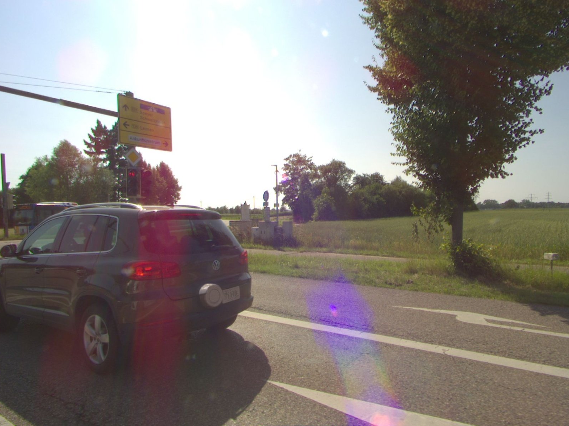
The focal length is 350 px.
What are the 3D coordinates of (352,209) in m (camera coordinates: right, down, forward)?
(9.56, -0.41, 48.67)

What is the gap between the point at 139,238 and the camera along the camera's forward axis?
3504mm

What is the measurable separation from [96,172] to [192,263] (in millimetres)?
50620

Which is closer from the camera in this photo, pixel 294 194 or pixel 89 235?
pixel 89 235

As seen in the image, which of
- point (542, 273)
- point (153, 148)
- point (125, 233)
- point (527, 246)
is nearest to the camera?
point (125, 233)

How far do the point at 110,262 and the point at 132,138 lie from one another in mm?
13564

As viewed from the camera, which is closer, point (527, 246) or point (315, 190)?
point (527, 246)

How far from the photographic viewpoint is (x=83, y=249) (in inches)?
149

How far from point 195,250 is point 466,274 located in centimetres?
756

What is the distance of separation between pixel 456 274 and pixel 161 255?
7.78m

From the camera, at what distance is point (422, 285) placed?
7922 mm

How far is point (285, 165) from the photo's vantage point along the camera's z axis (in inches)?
2798

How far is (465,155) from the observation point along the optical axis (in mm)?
8102

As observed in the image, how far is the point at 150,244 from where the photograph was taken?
11.2ft

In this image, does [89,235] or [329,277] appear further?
[329,277]

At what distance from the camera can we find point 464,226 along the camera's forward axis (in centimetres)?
899

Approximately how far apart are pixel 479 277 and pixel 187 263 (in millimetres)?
7625

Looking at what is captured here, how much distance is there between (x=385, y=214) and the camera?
192 feet

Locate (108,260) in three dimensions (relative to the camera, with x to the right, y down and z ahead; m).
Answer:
(-1.73, 0.45, 3.53)

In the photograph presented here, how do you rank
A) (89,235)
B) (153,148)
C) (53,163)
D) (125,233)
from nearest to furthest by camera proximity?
1. (125,233)
2. (89,235)
3. (153,148)
4. (53,163)

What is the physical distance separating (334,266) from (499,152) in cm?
552

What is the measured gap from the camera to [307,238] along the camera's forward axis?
58.7 ft

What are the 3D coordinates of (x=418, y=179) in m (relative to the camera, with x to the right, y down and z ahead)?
(3.71, -0.88, 9.44)
